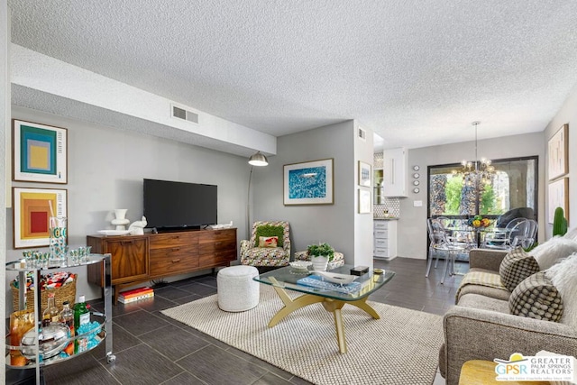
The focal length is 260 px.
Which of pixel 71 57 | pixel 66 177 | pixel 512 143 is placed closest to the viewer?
pixel 71 57

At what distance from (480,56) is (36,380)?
161 inches

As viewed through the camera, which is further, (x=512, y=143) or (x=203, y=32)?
(x=512, y=143)

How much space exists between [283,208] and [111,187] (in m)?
2.68

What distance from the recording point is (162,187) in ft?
12.6

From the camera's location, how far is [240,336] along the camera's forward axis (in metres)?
2.33

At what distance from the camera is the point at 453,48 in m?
2.26

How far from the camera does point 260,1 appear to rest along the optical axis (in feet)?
5.80

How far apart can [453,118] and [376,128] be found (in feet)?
3.74

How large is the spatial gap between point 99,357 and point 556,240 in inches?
152

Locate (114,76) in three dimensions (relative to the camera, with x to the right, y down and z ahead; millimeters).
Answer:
(-1810, -1213, 2760)

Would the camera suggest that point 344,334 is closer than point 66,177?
Yes

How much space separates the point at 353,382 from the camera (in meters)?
1.71

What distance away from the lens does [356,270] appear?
259 centimetres

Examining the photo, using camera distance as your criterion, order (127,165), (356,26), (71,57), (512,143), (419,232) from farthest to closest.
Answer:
(419,232) > (512,143) > (127,165) > (71,57) > (356,26)

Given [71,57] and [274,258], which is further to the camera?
[274,258]

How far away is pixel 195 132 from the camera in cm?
371

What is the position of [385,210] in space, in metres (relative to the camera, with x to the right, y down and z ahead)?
(2.37, 0.44, 6.46)

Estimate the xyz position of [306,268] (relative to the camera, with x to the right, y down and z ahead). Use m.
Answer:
(0.19, 0.81, 2.85)

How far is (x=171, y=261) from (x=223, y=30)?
2.96 meters

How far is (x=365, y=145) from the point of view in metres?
4.52

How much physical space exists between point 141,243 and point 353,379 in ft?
9.43

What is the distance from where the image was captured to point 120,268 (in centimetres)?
315
